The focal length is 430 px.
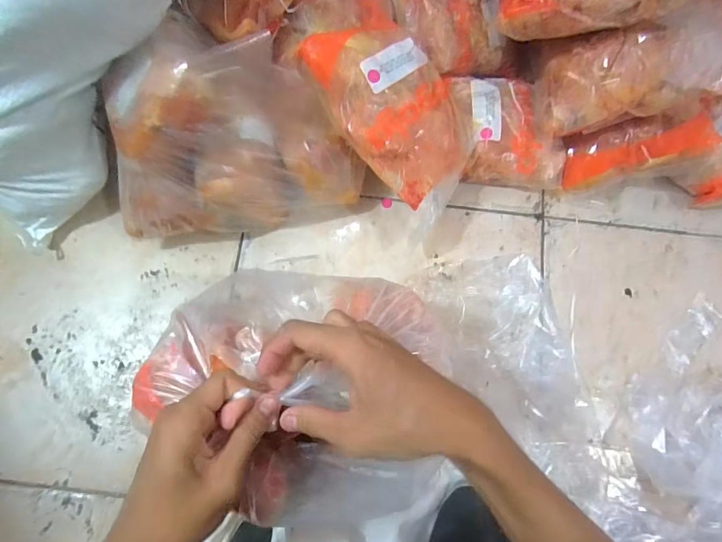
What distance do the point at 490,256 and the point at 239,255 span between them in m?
0.33

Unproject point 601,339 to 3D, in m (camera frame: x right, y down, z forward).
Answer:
(0.304, 0.087, 0.540)

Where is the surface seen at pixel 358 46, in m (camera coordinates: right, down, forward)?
(-0.003, -0.239, 0.454)

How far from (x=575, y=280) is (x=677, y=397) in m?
0.17

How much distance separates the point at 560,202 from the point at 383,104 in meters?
0.28

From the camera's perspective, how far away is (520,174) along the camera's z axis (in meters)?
0.55

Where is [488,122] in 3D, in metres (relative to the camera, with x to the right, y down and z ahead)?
(0.159, -0.185, 0.529)

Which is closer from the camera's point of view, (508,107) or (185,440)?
(185,440)

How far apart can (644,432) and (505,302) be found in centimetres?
21.3

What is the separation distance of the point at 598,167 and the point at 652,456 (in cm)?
35.8

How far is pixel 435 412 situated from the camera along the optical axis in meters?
0.25

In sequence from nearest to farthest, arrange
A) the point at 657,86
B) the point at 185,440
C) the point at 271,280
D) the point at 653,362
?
1. the point at 185,440
2. the point at 271,280
3. the point at 657,86
4. the point at 653,362

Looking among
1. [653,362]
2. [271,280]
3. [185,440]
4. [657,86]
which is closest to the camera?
[185,440]

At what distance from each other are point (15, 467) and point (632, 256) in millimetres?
793

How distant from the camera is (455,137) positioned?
0.50m

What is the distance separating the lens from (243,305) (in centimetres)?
35.2

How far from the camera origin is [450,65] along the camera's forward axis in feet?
1.83

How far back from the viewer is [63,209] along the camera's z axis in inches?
20.96

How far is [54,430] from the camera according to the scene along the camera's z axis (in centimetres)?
49.4

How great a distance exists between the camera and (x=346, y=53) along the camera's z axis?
45.1 cm

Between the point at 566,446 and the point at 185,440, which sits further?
the point at 566,446

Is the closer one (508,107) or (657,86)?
(657,86)

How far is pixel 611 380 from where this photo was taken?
52.8cm
